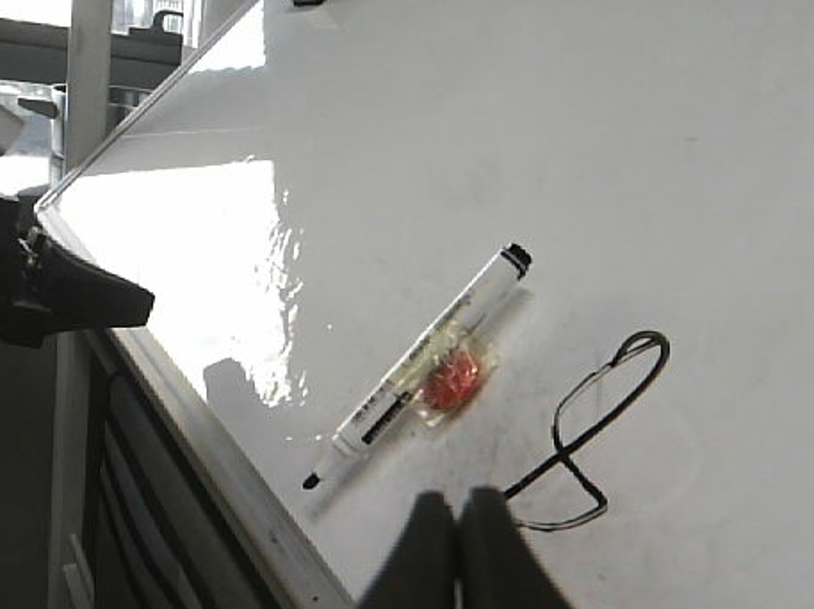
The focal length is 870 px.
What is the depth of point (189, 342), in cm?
55.5
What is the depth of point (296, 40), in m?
0.79
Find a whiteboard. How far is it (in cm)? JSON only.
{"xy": [736, 120], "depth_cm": 39.6}
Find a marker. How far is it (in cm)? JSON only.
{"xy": [494, 282], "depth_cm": 38.1}
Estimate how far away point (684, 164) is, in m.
0.40
